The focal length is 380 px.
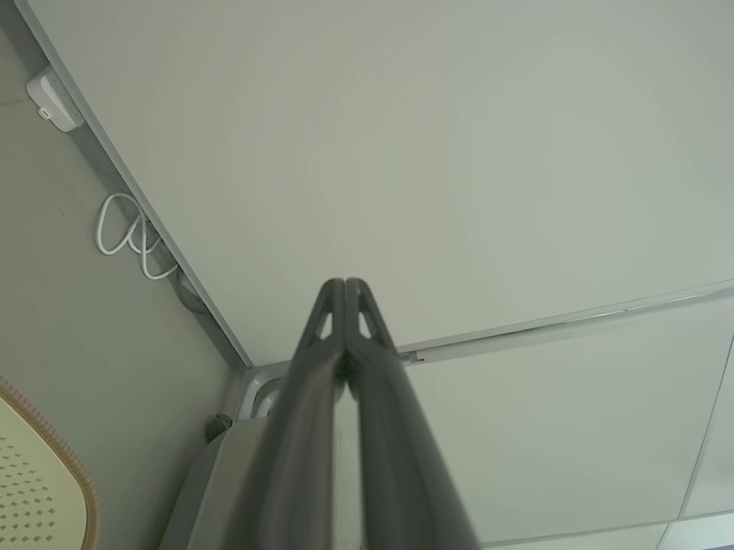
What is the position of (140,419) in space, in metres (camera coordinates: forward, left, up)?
(0.686, 0.423, -0.271)

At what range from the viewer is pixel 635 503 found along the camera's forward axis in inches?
54.35

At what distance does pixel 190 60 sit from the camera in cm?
57.9

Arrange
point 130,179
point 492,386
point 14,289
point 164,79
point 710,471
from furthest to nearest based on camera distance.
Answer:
point 710,471 → point 492,386 → point 130,179 → point 164,79 → point 14,289

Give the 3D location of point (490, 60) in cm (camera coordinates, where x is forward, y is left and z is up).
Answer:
(58.4, -19.6, 34.1)

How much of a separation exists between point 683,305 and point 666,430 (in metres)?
0.508

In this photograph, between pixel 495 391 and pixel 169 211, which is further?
pixel 495 391

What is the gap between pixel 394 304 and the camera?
2.852ft

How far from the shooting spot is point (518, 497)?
4.454ft

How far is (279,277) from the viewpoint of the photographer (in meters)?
0.826

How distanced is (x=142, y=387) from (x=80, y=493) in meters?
0.335

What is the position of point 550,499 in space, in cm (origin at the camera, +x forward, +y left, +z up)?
(136.3, -66.0, -81.0)

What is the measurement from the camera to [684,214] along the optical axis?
0.731 metres

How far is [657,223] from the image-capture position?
744 millimetres

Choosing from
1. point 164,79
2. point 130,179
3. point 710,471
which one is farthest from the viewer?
point 710,471

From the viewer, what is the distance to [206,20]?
1.798 ft

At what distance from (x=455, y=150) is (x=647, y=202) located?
394 millimetres

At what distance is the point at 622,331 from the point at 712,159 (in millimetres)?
415

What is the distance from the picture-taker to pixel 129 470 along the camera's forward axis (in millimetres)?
638

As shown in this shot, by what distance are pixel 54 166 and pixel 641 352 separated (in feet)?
4.348

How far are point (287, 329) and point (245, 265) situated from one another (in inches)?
7.92

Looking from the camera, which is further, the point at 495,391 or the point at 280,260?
the point at 495,391
